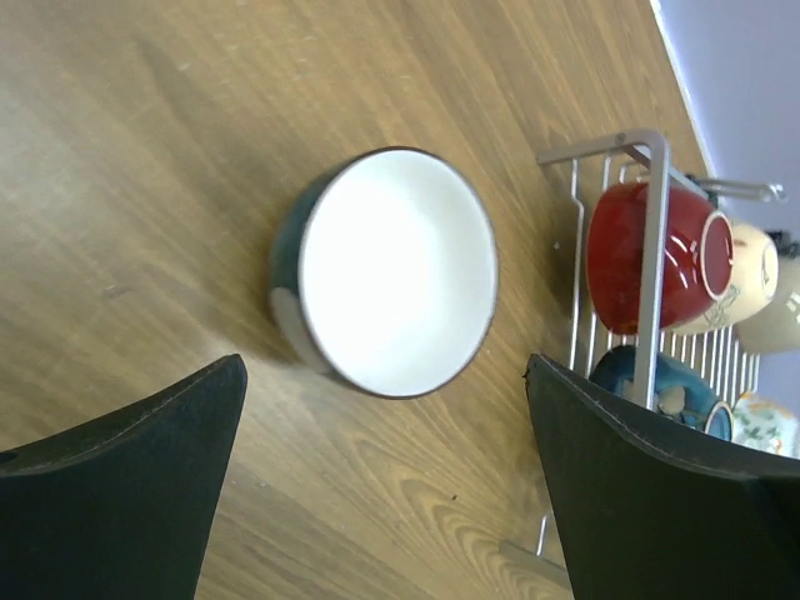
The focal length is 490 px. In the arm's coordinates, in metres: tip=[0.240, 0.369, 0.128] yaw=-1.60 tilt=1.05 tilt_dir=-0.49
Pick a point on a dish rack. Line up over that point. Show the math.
Dish rack: at (638, 153)
Spot straight below the gripper: (248, 349)
Error right in the image: about 0.248 m
Error up in the image: about 0.126 m
Image right, in the arm's axes = (cos(yaw), sin(yaw)) = (cos(-1.60), sin(-1.60)) = (-0.029, -1.000)
Image up, in the arm's axes = (-sin(yaw), cos(yaw)) = (1.000, -0.029)
Move = error right * image right + error up * image up = 0.248 * (-0.029, -1.000) + 0.126 * (1.000, -0.029) = (0.119, -0.252) m
Target = tip + move = (0.240, 0.369) + (0.119, -0.252) = (0.359, 0.117) m
Length of the move = sqrt(0.119^2 + (-0.252)^2) = 0.279 m
Lined up already (within 0.02 m)? 0.279 >= 0.02, so no
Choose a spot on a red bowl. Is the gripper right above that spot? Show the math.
Red bowl: at (698, 249)
Spot straight below the gripper: (248, 349)
Error right in the image: about 0.248 m
Error up in the image: about 0.055 m
Image right, in the arm's axes = (cos(yaw), sin(yaw)) = (cos(-1.60), sin(-1.60)) = (-0.029, -1.000)
Image up, in the arm's axes = (-sin(yaw), cos(yaw)) = (1.000, -0.029)
Move = error right * image right + error up * image up = 0.248 * (-0.029, -1.000) + 0.055 * (1.000, -0.029) = (0.048, -0.250) m
Target = tip + move = (0.240, 0.369) + (0.048, -0.250) = (0.288, 0.119) m
Length of the move = sqrt(0.048^2 + (-0.250)^2) = 0.255 m
Lined up (within 0.02 m)? 0.255 >= 0.02, so no
